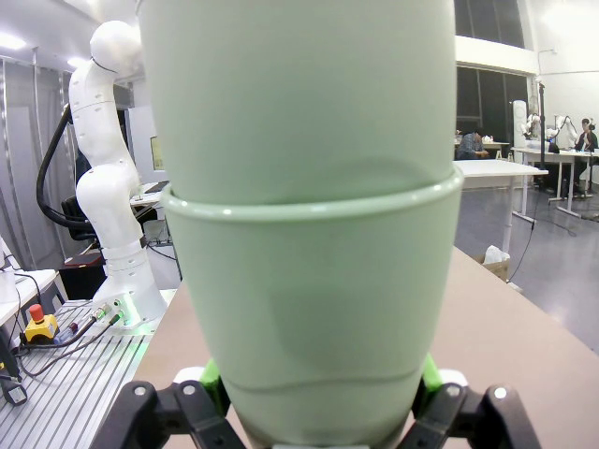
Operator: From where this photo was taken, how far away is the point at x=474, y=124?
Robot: Approximately 5.935 m
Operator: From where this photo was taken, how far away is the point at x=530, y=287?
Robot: Approximately 2.038 m
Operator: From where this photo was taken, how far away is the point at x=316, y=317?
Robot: Approximately 0.067 m
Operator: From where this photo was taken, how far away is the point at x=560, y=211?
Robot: Approximately 3.586 m
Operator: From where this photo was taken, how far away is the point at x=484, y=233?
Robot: Approximately 3.093 m
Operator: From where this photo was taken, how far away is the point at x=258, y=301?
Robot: Approximately 0.067 m
